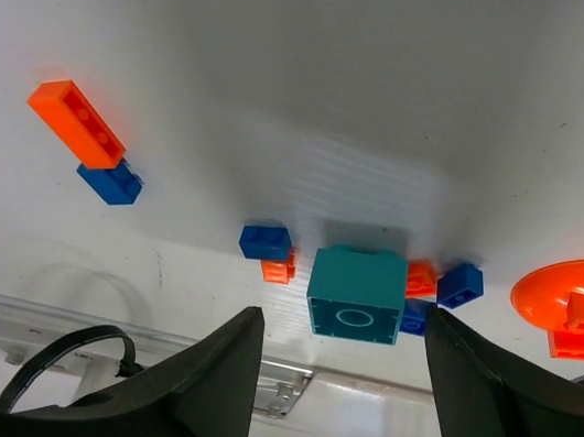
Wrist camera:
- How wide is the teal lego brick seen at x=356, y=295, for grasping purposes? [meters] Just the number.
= 0.031
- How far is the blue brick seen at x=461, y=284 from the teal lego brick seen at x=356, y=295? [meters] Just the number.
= 0.038
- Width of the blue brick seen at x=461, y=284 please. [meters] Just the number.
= 0.012
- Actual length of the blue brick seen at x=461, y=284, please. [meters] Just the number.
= 0.018
